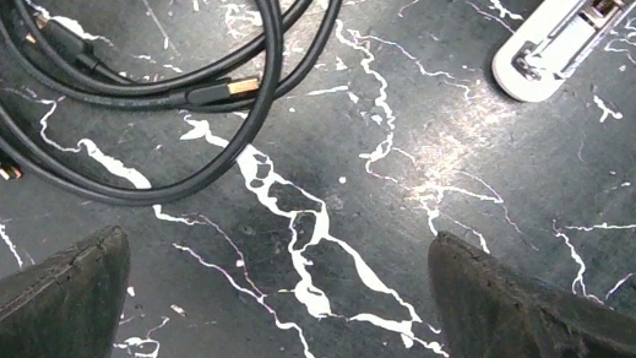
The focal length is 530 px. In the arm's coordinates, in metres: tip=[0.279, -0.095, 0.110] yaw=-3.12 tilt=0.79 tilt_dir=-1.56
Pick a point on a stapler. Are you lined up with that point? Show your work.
Stapler: at (597, 10)
Going straight down, the gripper lands at: (277, 194)
Error right in the image ≈ 0.136 m
Error up in the image ≈ 0.080 m
Image right, in the arm's axes = (cos(yaw), sin(yaw)) = (cos(-3.12), sin(-3.12)) = (-1.000, -0.022)
Image up, in the arm's axes = (-sin(yaw), cos(yaw)) = (0.022, -1.000)
Move = error right × image right + error up × image up = 0.136 × (-1.000, -0.022) + 0.080 × (0.022, -1.000) = (-0.134, -0.083) m
Target = tip + move = (0.279, -0.095) + (-0.134, -0.083) = (0.145, -0.178) m
Distance to move = √((-0.134)² + (-0.083)²) = 0.158 m
Lined up (within 0.02 m)? 0.158 ≥ 0.02, so no
